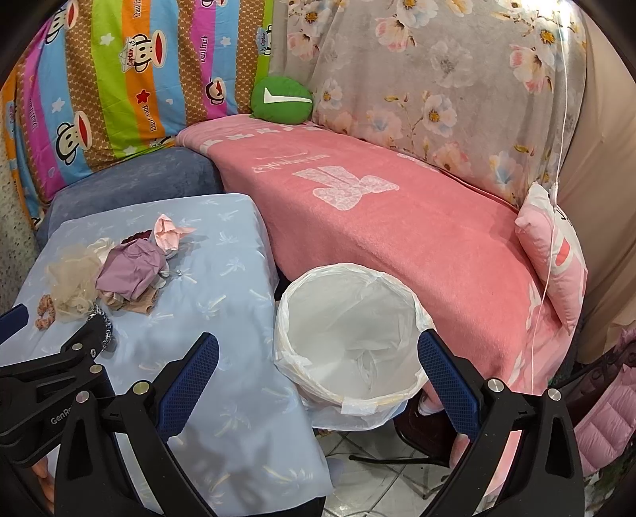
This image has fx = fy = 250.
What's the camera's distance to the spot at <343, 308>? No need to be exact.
About 49 centimetres.

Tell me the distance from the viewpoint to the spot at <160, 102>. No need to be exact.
About 74 centimetres.

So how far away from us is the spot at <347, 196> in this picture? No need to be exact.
About 58 centimetres.

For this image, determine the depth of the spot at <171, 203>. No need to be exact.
About 55 centimetres.

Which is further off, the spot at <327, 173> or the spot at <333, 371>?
The spot at <327, 173>.

